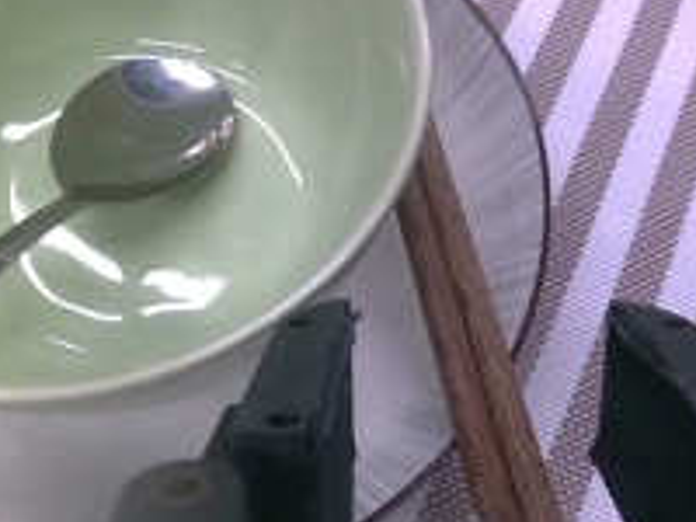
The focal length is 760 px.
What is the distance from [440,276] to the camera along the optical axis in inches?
5.99

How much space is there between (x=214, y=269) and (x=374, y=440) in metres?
0.05

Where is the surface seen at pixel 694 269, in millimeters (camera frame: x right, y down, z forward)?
(92, 2, 194)

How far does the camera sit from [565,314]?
18.8 cm

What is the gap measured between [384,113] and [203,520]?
0.09m

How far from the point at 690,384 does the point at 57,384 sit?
0.08 metres

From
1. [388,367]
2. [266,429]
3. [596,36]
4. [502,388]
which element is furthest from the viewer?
[596,36]

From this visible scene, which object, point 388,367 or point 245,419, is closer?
point 245,419

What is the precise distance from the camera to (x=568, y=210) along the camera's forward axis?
201 mm

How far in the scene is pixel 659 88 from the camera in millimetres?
218

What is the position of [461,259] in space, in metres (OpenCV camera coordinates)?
(0.023, 0.000, 0.154)

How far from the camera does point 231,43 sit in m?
0.18

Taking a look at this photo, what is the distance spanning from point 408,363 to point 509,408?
3.1 cm

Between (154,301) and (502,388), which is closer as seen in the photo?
(502,388)

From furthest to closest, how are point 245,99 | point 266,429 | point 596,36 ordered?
point 596,36 > point 245,99 > point 266,429

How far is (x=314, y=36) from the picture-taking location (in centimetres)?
16.2

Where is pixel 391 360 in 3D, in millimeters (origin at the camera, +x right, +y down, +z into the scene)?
(10, 22, 168)

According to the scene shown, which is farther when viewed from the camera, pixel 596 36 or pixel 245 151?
pixel 596 36

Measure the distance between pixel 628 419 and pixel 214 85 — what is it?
0.425ft

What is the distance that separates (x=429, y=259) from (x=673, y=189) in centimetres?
9.1

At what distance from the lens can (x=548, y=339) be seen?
0.19 m

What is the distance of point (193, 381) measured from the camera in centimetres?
11.5

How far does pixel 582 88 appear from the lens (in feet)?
0.71
